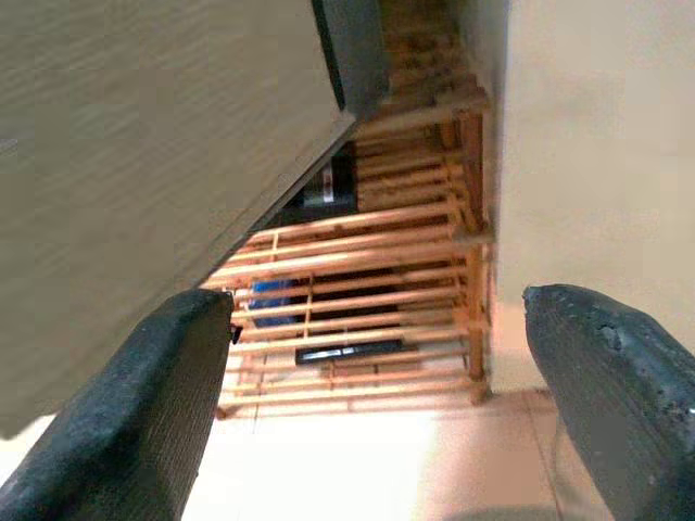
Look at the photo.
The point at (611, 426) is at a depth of 70 mm.
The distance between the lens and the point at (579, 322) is 79 mm.
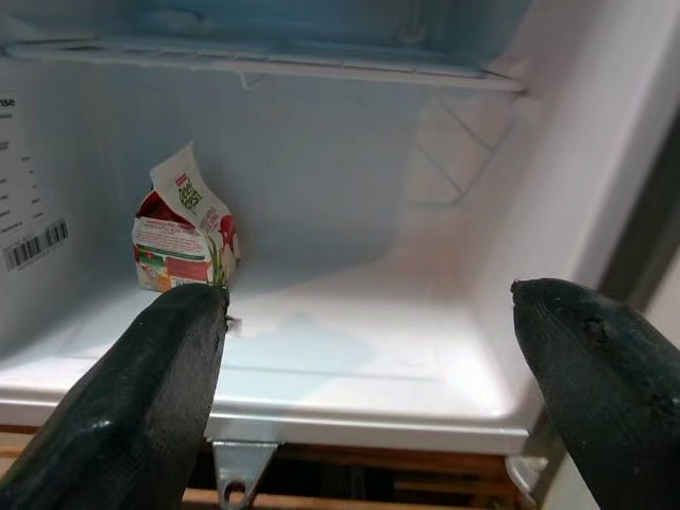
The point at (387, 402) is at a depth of 287 mm.
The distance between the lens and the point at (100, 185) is 385 mm.
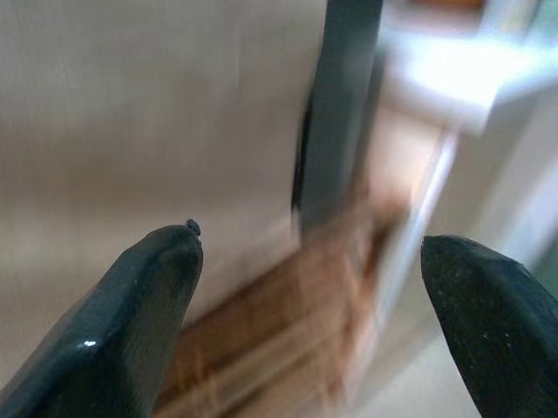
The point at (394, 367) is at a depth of 831 mm.
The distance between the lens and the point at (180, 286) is 84 mm.
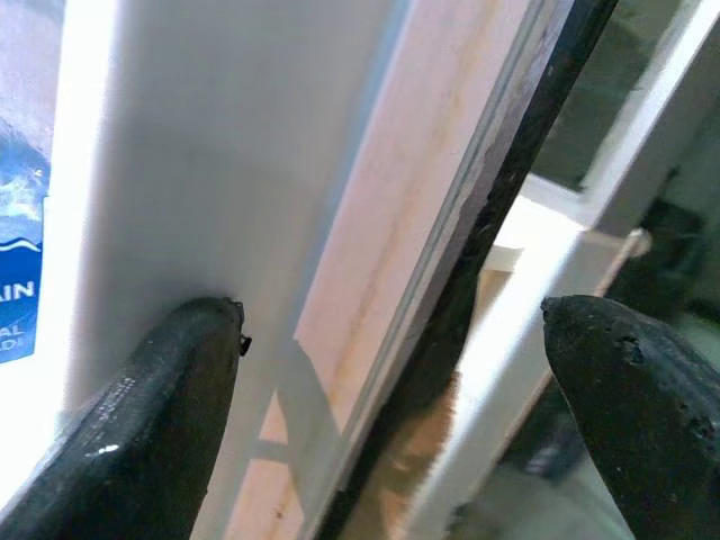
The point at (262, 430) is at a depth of 130 mm.
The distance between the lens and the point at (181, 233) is 83 mm.
